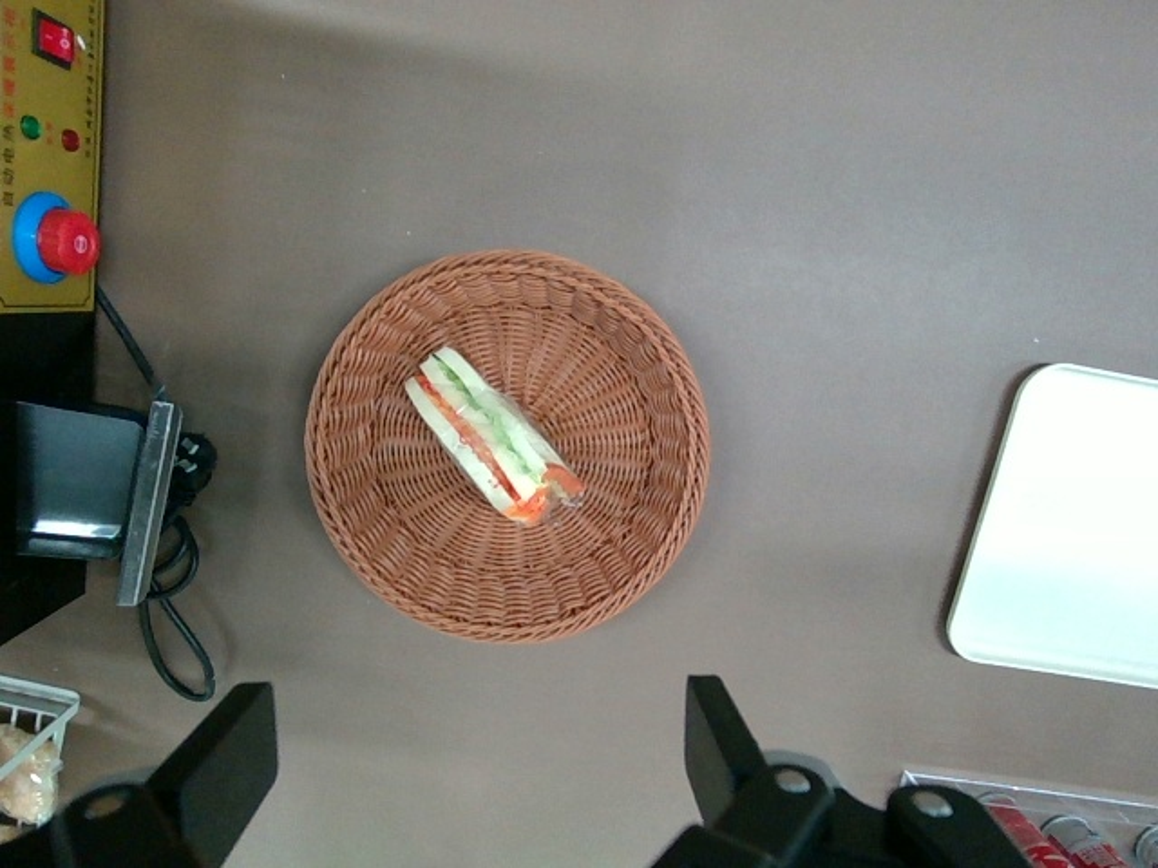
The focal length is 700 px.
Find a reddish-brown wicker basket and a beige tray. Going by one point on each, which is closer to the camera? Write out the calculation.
Reddish-brown wicker basket: at (362, 543), depth ~ 52.8 cm
Beige tray: at (1068, 525), depth ~ 59.5 cm
Depths: 52.8 < 59.5
Closer: reddish-brown wicker basket
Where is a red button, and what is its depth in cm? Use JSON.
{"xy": [71, 241], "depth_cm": 45.0}
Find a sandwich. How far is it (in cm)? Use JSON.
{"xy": [493, 440], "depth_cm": 45.7}
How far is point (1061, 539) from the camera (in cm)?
59.7
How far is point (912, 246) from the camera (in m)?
0.55
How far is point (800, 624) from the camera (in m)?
0.61
